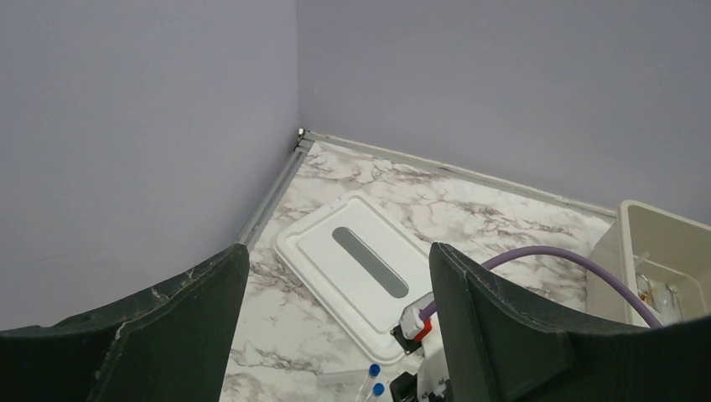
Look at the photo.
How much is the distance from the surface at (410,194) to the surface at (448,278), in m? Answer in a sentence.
As the crow flies, the surface at (410,194) to the surface at (448,278) is 0.637 m.
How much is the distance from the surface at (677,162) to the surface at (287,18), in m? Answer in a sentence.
As the crow flies, the surface at (677,162) to the surface at (287,18) is 0.781 m.
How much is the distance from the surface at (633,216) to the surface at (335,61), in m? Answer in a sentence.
As the crow flies, the surface at (633,216) to the surface at (335,61) is 0.606 m.
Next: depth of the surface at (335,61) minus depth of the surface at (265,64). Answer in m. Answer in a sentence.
The depth of the surface at (335,61) exceeds that of the surface at (265,64) by 0.114 m.
